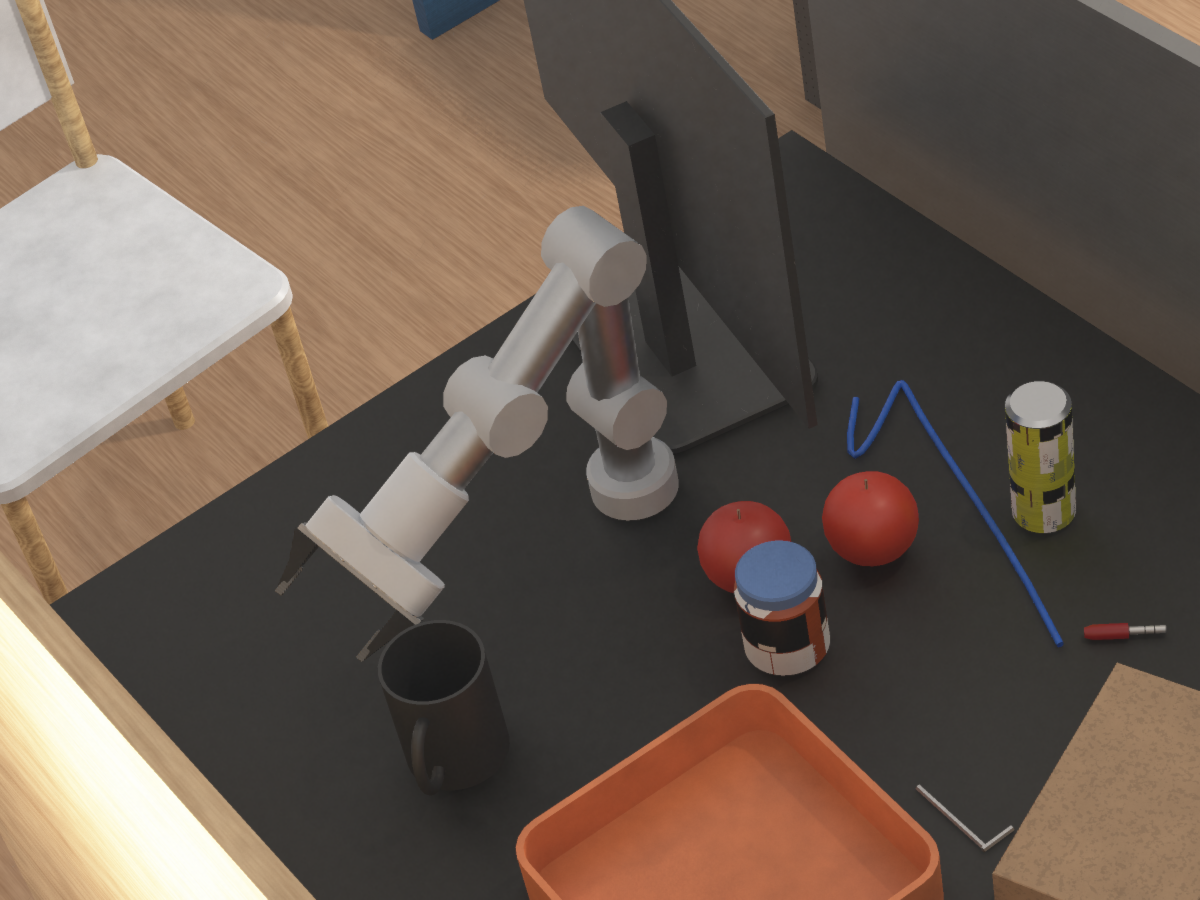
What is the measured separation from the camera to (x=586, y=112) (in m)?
2.430

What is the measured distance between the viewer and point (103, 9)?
171.47 inches

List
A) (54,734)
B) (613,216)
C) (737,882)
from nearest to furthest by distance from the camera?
(54,734), (737,882), (613,216)

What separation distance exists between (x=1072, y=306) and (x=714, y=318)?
33.8 centimetres

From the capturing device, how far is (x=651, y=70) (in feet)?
7.162

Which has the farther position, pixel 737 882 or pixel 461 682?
pixel 461 682

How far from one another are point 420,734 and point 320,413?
3.918 feet

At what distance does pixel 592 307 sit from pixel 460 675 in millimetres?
316

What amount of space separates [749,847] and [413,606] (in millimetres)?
331

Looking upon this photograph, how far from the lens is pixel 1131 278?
240.8 centimetres

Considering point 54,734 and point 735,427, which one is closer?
point 54,734

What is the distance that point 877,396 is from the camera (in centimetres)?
238.9

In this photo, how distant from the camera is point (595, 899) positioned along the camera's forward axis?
2.055 metres

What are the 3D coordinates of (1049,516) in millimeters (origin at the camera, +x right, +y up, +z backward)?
(372, -55, -2226)

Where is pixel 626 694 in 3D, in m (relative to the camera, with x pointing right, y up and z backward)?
(0.022, -0.199, -2.195)

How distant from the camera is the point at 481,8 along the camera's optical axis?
4.183 meters

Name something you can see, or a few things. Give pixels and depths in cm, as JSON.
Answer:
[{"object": "jar", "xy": [781, 608], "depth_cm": 212.1}, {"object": "plug", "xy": [1119, 631], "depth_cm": 214.8}]

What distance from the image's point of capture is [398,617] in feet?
7.107
